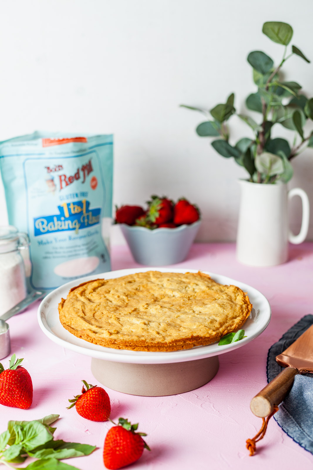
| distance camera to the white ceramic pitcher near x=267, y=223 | 109.3 cm |
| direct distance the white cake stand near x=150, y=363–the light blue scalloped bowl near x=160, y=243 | 39.9 cm |
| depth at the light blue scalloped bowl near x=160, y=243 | 108.2 cm |
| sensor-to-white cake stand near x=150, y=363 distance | 70.4 cm |
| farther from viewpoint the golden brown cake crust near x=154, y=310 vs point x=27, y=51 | Point x=27, y=51 |
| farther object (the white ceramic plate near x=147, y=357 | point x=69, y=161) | Point x=69, y=161 |
